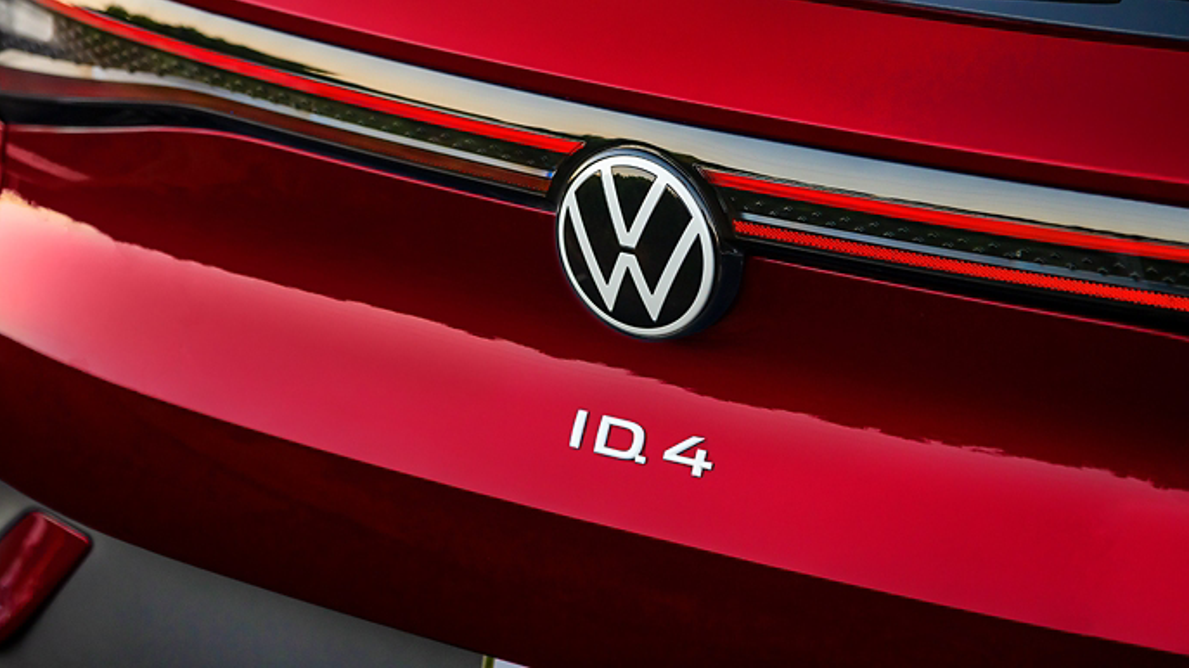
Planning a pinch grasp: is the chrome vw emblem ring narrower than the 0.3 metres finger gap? Yes.
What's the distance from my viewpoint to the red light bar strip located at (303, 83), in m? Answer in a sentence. The red light bar strip located at (303, 83) sits about 1.65 metres away.
